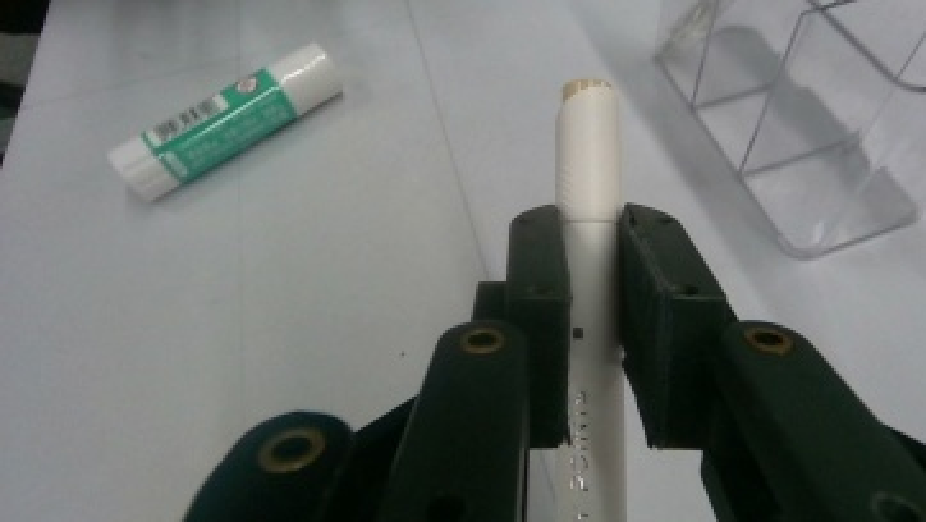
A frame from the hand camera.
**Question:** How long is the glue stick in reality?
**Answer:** 0.096 metres

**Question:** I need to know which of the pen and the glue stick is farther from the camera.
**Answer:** The glue stick

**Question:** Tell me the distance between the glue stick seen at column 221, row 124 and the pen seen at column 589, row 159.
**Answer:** 0.200 metres

